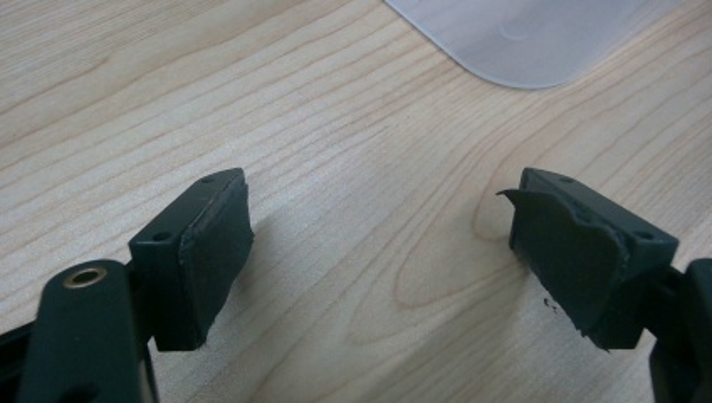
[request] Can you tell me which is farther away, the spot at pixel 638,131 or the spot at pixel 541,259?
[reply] the spot at pixel 638,131
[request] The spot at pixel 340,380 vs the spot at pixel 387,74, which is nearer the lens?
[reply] the spot at pixel 340,380
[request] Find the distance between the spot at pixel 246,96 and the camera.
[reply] 12.8 centimetres
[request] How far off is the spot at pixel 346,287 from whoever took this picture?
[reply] 10.2 centimetres
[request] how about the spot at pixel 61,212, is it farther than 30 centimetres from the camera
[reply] no
